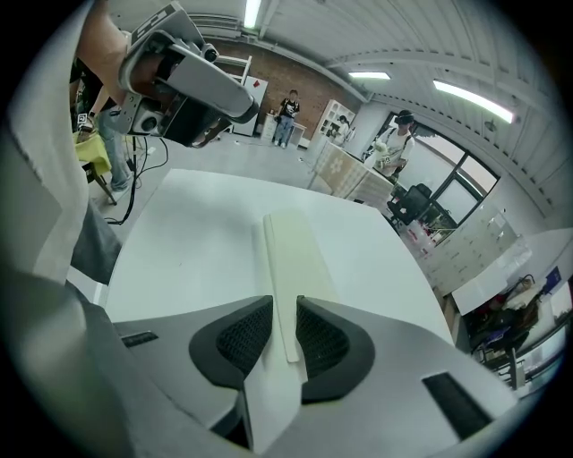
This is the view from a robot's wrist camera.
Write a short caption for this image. Gripper at a pale strip on a white table
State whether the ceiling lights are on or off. The ceiling lights are on.
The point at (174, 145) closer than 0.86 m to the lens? no
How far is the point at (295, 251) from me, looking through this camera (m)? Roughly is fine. approximately 0.15 m
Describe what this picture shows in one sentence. A fisheye view shows a gripper with black ridged fingertips at a long, pale, flat object on a white table, with another gripper device at the upper left and people standing in the workshop-like room behind.
